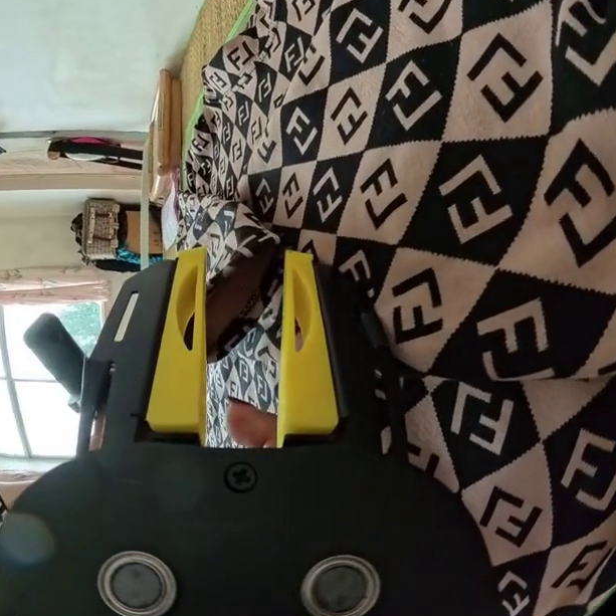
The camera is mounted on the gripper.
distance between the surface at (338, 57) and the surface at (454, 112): 4 inches
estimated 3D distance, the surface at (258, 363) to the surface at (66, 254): 136 inches
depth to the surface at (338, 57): 5 inches
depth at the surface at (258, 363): 12 inches
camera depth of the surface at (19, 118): 22 inches
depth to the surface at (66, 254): 93 inches
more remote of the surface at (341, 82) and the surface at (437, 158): The surface at (341, 82)
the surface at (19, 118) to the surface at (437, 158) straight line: 60 inches
